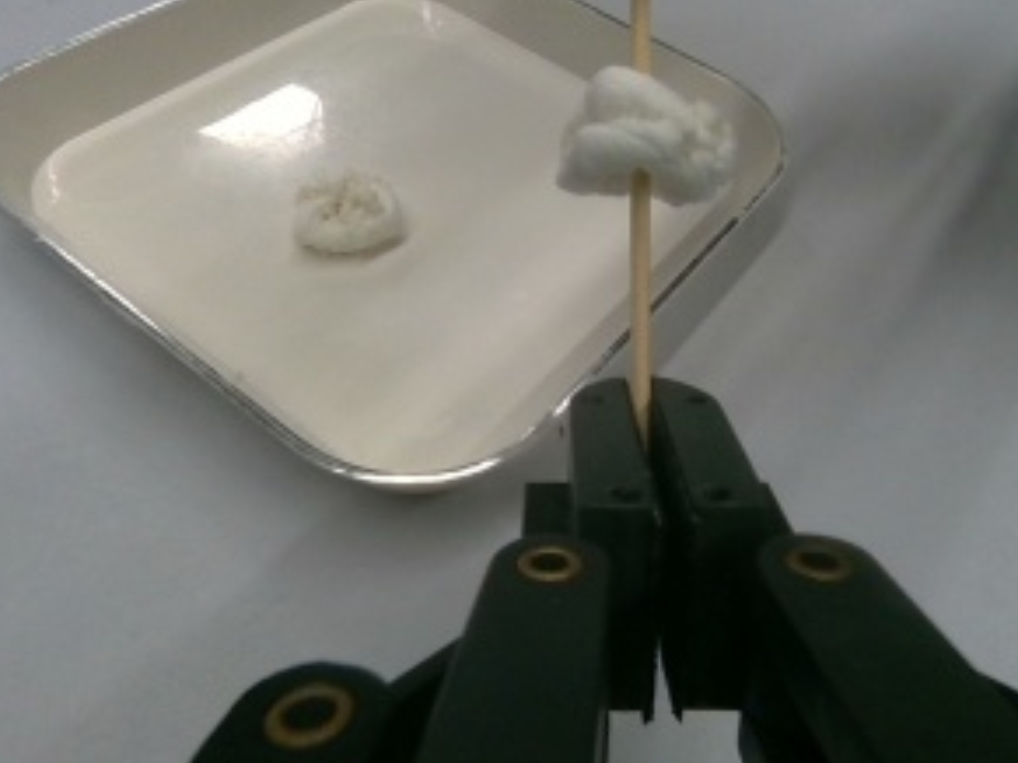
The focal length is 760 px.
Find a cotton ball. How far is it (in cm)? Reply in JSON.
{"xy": [348, 211], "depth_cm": 16.9}
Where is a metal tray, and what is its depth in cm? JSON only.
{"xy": [414, 355], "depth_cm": 16.1}
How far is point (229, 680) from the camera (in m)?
0.12
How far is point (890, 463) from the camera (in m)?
0.16
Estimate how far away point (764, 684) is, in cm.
7.0
